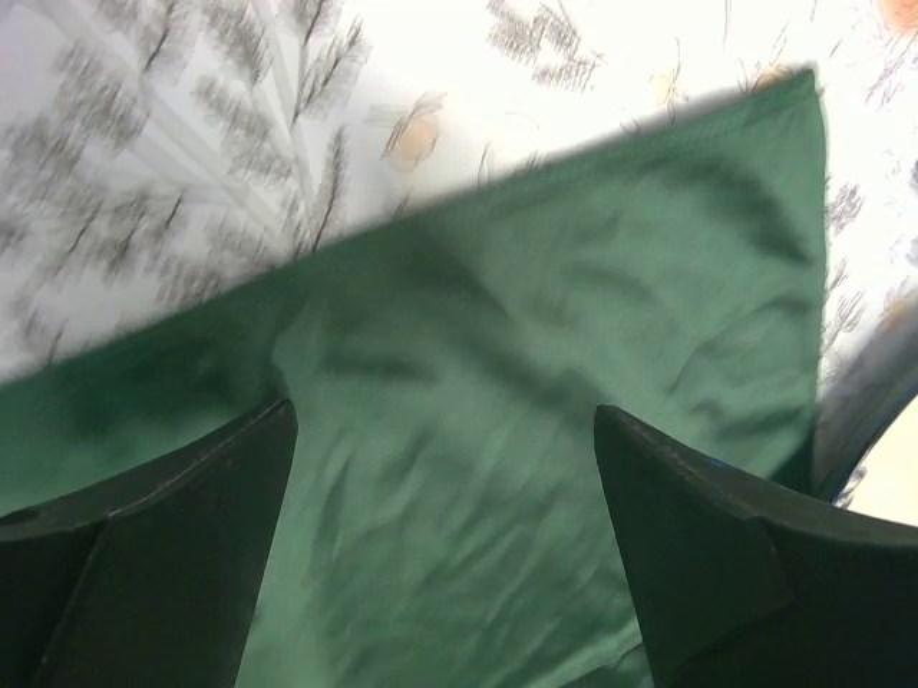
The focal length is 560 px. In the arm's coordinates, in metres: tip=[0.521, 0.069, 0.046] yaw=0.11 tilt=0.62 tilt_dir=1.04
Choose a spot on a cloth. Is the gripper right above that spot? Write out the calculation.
Cloth: at (448, 347)
Spot straight below the gripper: (412, 381)
Error right in the picture ≈ 0.011 m
Error up in the picture ≈ 0.009 m
Picture right, in the arm's axes = (cos(yaw), sin(yaw)) = (cos(0.11), sin(0.11)) = (0.994, 0.110)
Picture up, in the arm's axes = (-sin(yaw), cos(yaw)) = (-0.110, 0.994)
Move = error right × picture right + error up × picture up = 0.011 × (0.994, 0.110) + 0.009 × (-0.110, 0.994) = (0.010, 0.010) m
Goal = tip + move = (0.521, 0.069) + (0.010, 0.010) = (0.531, 0.079) m
Length of the move = √(0.010² + 0.010²) = 0.014 m
Lined up (within 0.02 m)? 0.014 < 0.02, so yes
